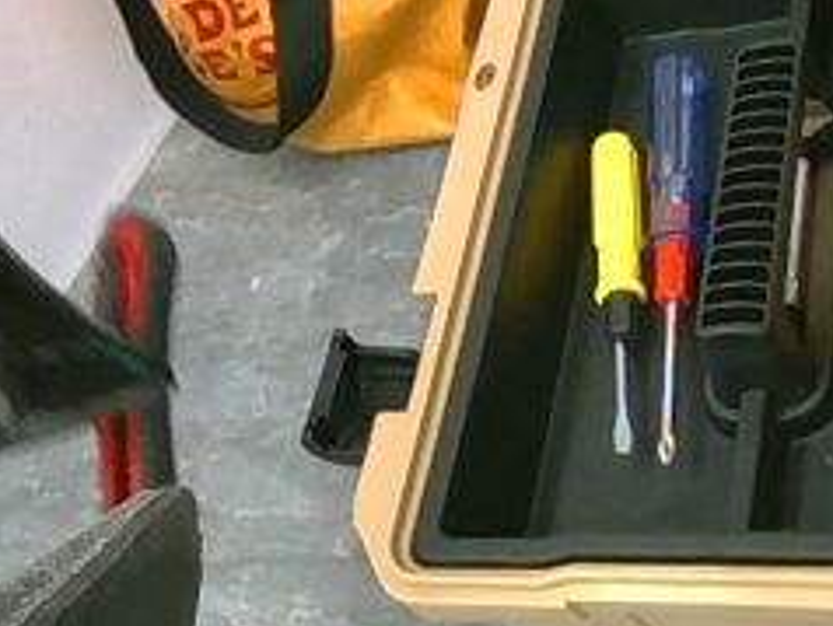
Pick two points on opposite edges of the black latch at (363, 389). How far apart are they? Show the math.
Physical size ≈ 4.9 cm
Edge pixels: (341, 462), (376, 348)
Apparent size = √((376 - 341)² + (462 - 348)²) = 119 px
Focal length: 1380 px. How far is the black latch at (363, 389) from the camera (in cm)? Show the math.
Depth = focal length × physical size / apparent size = 1380 × 4.9 / 119 = 56.8 cm
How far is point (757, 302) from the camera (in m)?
0.445
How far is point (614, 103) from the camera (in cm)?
58.0
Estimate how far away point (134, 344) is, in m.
0.539
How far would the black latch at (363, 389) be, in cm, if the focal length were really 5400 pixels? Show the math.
Depth = focal length × physical size / apparent size = 5400 × 4.9 / 119 = 222.4 cm
